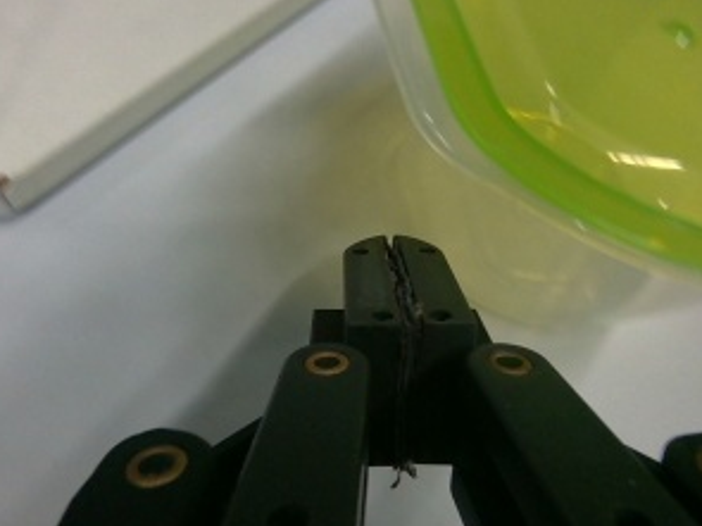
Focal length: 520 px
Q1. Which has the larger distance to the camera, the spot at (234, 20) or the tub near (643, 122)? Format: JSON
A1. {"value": "tub near (643, 122)"}

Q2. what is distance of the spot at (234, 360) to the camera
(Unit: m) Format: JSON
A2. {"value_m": 0.112}

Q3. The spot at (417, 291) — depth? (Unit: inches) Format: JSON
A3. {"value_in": 3.4}

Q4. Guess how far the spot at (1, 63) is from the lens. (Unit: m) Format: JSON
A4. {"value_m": 0.121}

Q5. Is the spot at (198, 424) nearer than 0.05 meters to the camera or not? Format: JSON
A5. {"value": false}

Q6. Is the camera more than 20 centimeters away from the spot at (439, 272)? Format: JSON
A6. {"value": false}

